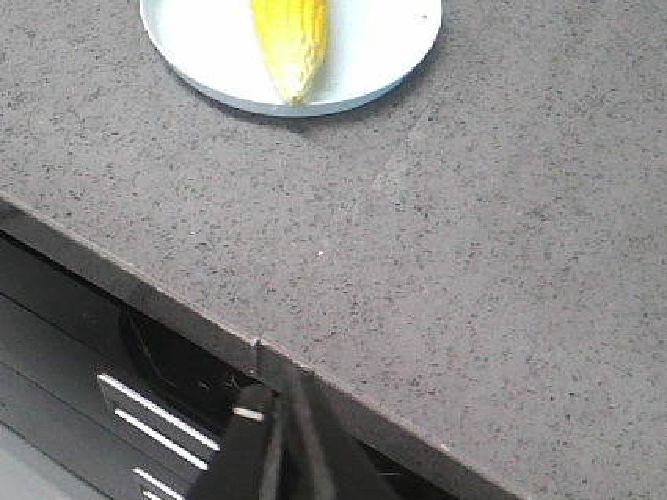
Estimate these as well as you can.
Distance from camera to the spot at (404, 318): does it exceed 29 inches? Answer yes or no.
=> No
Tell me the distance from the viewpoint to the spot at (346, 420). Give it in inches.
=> 15.0
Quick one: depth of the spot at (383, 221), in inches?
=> 16.3
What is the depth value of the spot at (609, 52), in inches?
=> 19.8
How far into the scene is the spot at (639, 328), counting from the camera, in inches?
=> 15.5
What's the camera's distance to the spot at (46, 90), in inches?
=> 17.3
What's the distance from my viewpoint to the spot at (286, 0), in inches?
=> 16.9
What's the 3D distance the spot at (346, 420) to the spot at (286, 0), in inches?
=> 9.1
